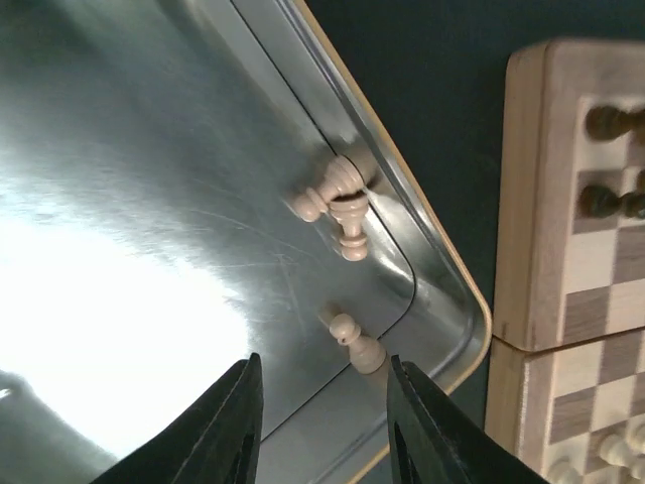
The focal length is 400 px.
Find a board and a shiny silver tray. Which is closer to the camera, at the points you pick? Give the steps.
Board: pixel (569, 282), depth ≈ 19.2 cm
Shiny silver tray: pixel (164, 123), depth ≈ 14.5 cm
Depths: 14.5 < 19.2
Closer to the camera: shiny silver tray
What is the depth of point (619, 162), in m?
0.186
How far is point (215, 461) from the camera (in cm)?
6.0
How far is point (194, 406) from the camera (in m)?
0.067
